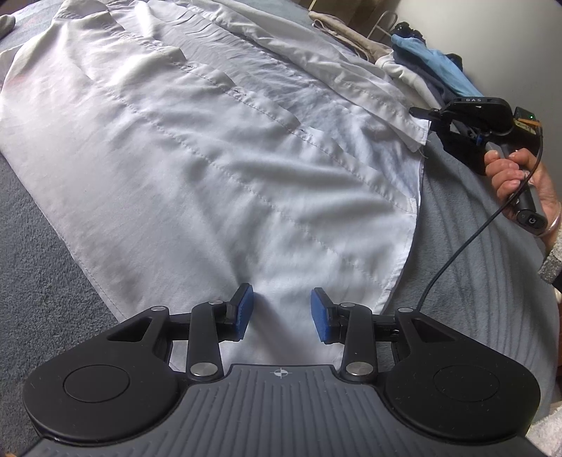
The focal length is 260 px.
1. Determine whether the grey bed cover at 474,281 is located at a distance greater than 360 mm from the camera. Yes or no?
no
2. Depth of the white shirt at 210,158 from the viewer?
183 mm
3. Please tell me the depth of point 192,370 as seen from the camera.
60 mm
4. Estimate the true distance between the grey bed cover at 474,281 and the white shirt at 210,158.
318 mm
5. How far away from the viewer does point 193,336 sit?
76 mm
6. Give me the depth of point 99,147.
147 mm
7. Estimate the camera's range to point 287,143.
224 mm
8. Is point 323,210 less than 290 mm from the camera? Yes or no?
yes
